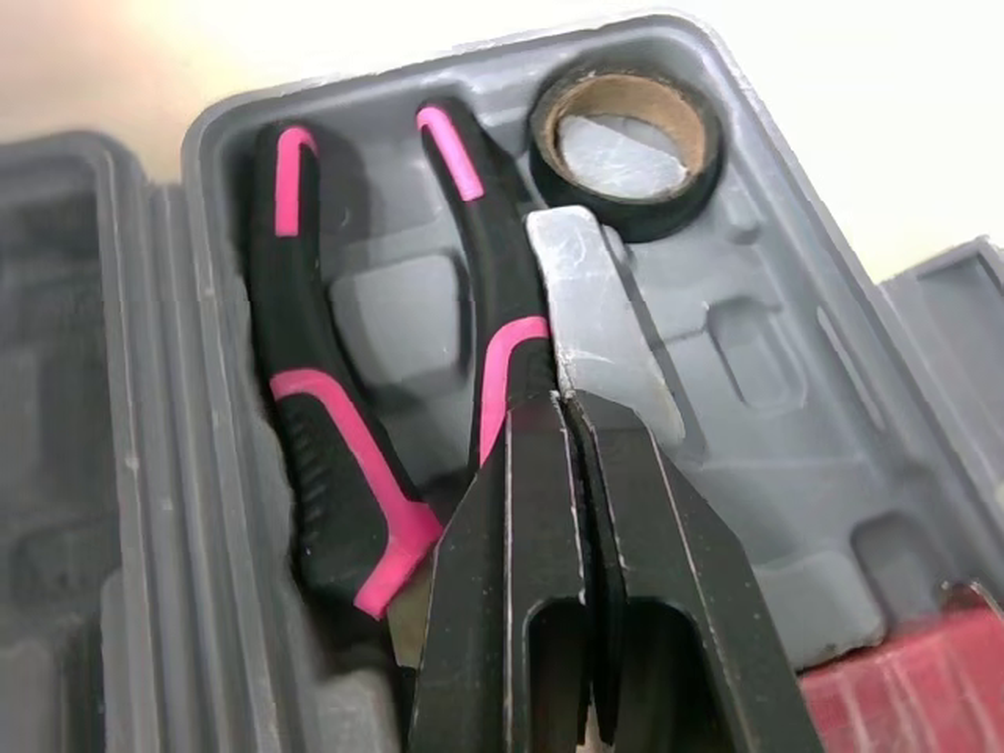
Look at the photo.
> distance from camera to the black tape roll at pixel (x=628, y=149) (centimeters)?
13.1 centimeters
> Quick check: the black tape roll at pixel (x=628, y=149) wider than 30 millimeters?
Yep
